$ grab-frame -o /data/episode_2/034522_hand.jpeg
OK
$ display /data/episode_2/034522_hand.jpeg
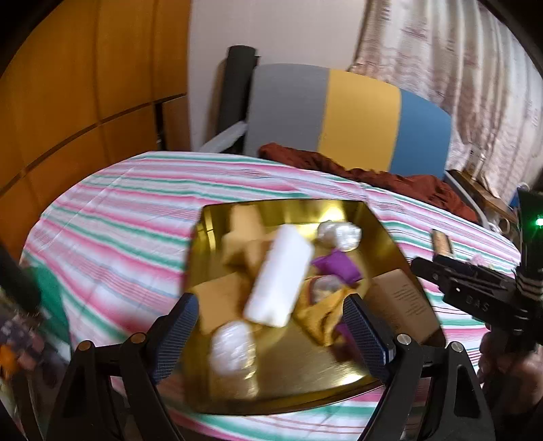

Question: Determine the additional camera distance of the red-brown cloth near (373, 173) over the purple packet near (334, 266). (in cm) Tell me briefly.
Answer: The red-brown cloth near (373, 173) is 25.9 cm farther back.

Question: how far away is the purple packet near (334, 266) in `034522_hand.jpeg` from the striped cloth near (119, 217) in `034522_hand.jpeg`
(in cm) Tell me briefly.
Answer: It comes to 42.3 cm.

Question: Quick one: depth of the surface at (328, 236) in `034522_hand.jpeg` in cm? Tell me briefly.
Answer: Estimated at 31.3 cm.

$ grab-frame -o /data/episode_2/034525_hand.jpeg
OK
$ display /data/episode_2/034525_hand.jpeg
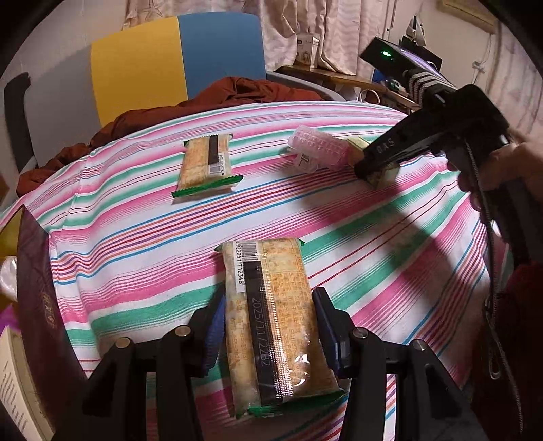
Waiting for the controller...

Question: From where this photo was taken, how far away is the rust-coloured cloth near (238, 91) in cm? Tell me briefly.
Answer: Maybe 48.3 cm.

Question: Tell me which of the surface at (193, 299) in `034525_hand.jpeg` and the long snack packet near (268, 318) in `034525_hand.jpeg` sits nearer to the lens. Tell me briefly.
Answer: The long snack packet near (268, 318) in `034525_hand.jpeg` sits closer.

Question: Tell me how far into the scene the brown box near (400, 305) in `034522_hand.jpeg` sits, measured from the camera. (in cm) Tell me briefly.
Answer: It's 18.4 cm away.

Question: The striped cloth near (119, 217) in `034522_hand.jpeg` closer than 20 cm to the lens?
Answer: nope

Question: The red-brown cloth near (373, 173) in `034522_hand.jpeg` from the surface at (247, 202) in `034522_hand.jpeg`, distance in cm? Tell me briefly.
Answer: Roughly 41.0 cm.

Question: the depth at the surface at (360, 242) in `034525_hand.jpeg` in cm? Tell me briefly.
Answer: It's about 15.9 cm away.

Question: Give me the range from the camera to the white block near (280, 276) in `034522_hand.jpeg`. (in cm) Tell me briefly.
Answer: I'd estimate 19.1 cm.

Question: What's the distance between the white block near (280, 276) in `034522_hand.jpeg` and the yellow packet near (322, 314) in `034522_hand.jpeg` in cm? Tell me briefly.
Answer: Approximately 6.3 cm.

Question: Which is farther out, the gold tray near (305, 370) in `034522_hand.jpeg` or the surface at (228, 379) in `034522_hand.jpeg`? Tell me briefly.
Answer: The gold tray near (305, 370) in `034522_hand.jpeg` sits farther back.

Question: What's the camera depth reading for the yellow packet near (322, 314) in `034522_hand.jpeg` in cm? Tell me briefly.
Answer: Somewhere near 20.1 cm.

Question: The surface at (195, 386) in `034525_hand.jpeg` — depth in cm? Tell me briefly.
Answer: It's about 8.7 cm away.

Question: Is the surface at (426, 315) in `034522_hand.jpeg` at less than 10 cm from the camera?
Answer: nope

